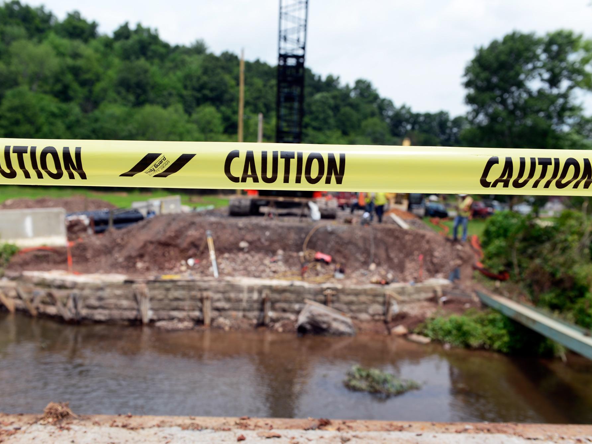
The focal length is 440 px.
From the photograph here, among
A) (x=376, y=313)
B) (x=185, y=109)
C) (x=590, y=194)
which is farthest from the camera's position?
(x=185, y=109)

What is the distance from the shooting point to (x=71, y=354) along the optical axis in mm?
11561

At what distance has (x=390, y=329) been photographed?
1404 cm

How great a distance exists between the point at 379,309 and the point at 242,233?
6104 millimetres

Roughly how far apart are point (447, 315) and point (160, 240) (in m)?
10.7

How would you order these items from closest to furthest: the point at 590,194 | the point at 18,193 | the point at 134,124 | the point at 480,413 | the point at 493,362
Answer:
the point at 590,194, the point at 480,413, the point at 493,362, the point at 18,193, the point at 134,124

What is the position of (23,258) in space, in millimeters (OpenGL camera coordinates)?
(-10305, -1397, -16291)

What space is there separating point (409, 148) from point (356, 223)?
1567 cm

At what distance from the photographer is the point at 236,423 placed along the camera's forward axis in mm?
3068

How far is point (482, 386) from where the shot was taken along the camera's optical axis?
428 inches

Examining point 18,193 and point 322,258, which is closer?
point 322,258

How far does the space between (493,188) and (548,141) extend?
129 ft

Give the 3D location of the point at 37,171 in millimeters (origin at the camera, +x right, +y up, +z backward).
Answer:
(-1967, 382, -3280)

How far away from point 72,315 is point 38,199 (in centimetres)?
1630

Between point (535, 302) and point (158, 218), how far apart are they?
14.4 metres

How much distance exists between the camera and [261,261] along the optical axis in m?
16.3

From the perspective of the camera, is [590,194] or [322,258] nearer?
[590,194]

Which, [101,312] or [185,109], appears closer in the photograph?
[101,312]

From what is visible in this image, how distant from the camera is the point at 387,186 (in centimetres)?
342

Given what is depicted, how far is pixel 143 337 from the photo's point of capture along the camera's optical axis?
513 inches

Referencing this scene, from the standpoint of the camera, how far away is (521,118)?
4054 centimetres

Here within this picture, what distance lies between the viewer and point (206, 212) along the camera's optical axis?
2123 centimetres

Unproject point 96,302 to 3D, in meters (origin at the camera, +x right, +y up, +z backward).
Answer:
(-6.52, -2.62, -14.10)
